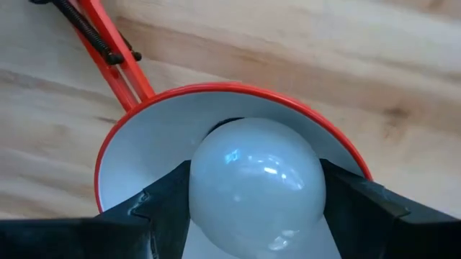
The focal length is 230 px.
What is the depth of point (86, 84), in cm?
20.8
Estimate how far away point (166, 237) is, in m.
0.070
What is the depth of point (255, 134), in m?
0.091
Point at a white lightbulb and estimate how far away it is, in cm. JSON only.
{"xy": [252, 169], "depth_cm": 8.6}
